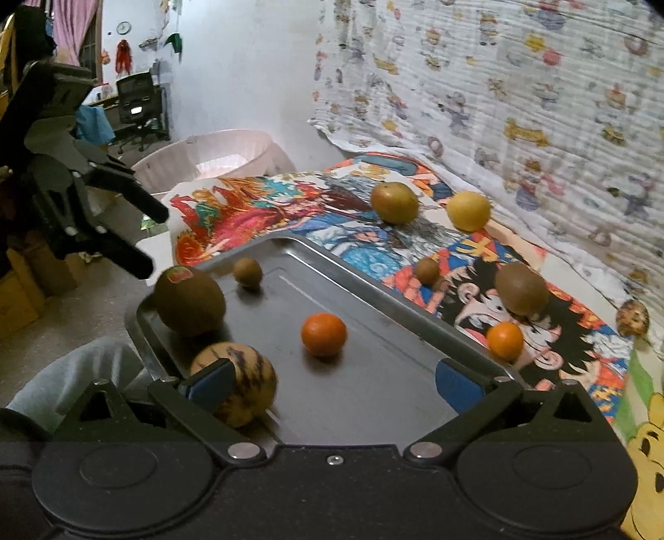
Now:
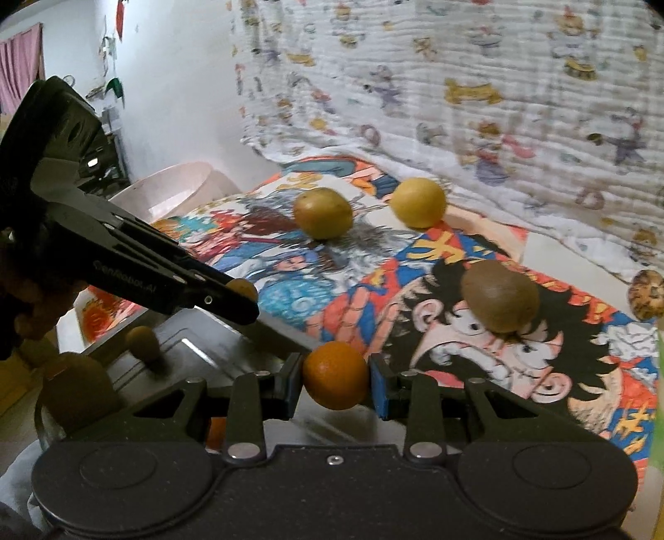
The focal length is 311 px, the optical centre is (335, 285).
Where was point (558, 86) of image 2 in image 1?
[593, 145]
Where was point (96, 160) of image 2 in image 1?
[140, 108]
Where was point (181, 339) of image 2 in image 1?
[278, 275]
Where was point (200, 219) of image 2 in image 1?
[285, 184]
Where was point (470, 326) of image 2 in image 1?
[497, 307]
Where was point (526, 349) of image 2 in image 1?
[533, 331]
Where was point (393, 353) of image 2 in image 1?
[443, 313]
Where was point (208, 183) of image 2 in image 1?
[267, 153]
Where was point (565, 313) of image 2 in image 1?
[565, 315]
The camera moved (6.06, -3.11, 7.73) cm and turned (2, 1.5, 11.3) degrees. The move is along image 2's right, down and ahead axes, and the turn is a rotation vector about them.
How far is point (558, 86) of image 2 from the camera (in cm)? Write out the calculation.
Match in image 1: (593, 145)
Lens distortion: too large to triangulate
Depth by eye ~ 20.7 cm
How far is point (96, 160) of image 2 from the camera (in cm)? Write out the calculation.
Match in image 1: (140, 108)
Lens distortion: too large to triangulate
Depth by eye ~ 252.9 cm
